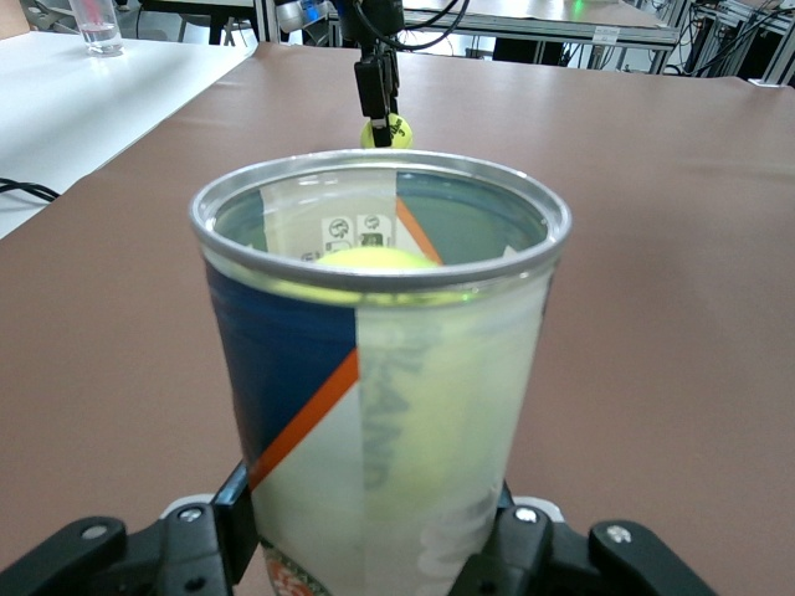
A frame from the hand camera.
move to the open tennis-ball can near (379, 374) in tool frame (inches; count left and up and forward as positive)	(0, 2, -3)
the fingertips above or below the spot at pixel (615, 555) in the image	above
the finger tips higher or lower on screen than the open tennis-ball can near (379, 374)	lower
